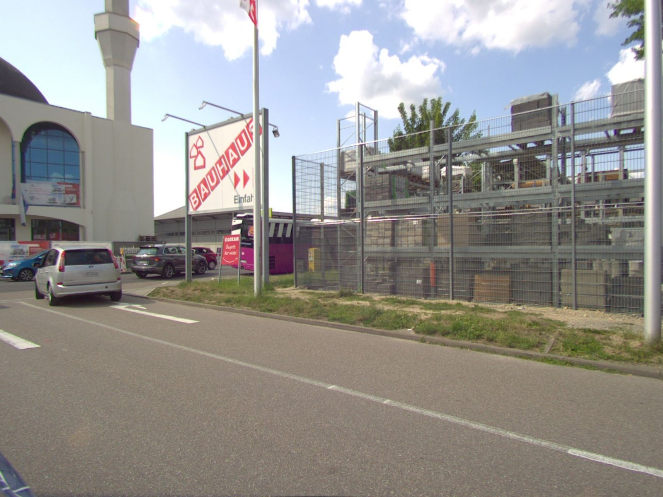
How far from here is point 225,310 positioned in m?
9.90

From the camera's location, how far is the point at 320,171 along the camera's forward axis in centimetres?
1378

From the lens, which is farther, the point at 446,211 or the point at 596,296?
the point at 446,211

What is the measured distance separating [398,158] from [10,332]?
9473 mm

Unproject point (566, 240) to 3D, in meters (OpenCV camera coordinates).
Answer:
(5.44, -0.20, 9.79)

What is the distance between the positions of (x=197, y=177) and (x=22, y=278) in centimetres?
1101

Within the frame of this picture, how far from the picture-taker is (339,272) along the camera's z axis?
1371 centimetres

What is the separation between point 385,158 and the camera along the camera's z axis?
450 inches

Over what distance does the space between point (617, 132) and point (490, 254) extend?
3.63 meters

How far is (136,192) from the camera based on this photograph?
35.2 meters

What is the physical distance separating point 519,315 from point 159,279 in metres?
16.6

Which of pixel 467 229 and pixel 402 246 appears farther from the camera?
pixel 402 246

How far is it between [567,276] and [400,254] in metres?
3.83

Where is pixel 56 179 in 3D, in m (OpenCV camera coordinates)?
(-21.06, -5.15, 30.92)

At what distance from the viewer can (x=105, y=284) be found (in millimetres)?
10761

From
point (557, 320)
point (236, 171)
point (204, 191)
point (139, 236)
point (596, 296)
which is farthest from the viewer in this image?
point (139, 236)

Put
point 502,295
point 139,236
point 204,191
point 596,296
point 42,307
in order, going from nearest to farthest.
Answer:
1. point 596,296
2. point 502,295
3. point 42,307
4. point 204,191
5. point 139,236

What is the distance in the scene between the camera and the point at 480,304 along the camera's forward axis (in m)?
9.26

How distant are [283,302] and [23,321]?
18.3 feet

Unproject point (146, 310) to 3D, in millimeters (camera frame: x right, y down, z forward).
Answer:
(-4731, 1526, 10397)

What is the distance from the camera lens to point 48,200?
100ft

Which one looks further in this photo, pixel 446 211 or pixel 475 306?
pixel 446 211

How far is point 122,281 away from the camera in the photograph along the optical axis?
1131 centimetres
